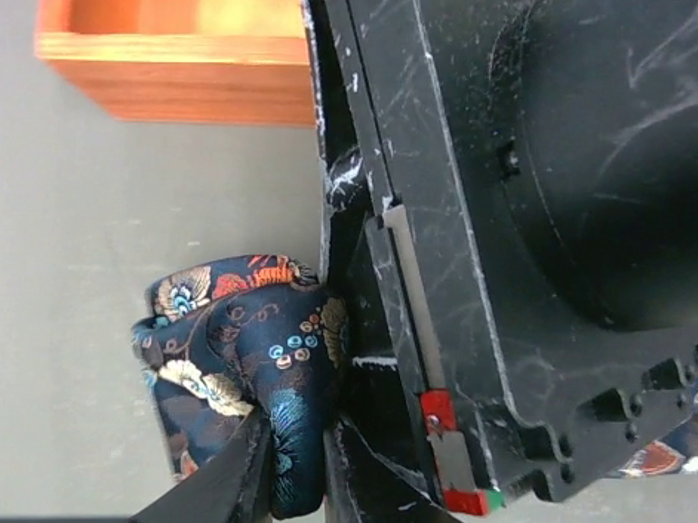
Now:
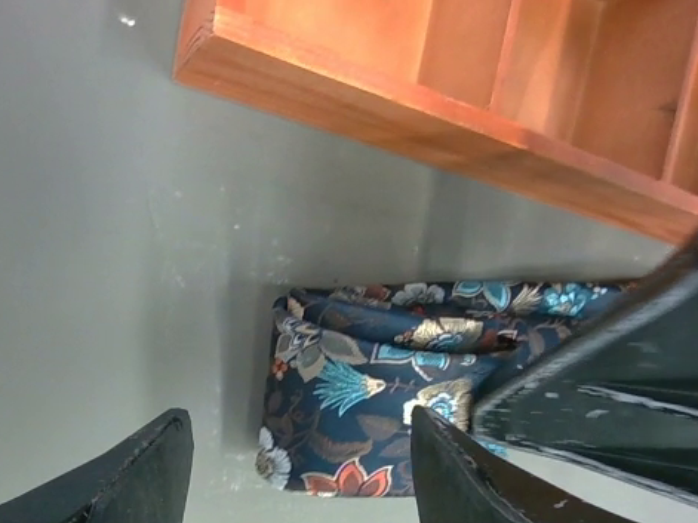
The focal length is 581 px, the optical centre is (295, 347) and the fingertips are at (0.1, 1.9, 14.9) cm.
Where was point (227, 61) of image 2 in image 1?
[97, 81]
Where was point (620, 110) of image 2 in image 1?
out of view
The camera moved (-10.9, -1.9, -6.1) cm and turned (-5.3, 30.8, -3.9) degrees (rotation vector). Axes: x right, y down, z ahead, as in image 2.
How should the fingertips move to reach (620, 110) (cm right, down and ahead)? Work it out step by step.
Match in image 1: out of view, so can't triangulate
Estimated depth ≈ 23.0 cm
Right of the camera ≈ 13.1 cm
Down from the camera ≈ -9.5 cm
From the fingertips = (right, down, depth) − fingertips = (13.1, -9.5, 23.0) − (0.1, 1.9, 14.9) = (13.0, -11.4, 8.1) cm
Would the fingertips close on that exact spot? no
